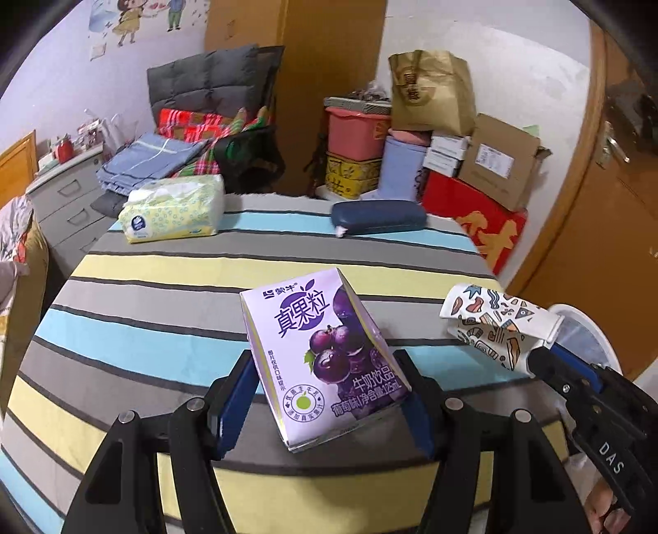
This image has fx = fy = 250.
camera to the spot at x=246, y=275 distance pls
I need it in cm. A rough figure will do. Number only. 24
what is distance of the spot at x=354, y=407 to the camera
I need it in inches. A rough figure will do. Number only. 3
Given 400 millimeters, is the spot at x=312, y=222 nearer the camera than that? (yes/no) Yes
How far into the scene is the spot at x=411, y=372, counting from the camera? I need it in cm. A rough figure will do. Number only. 9
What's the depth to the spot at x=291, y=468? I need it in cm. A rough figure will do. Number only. 13
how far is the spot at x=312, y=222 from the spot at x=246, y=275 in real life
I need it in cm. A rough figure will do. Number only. 13
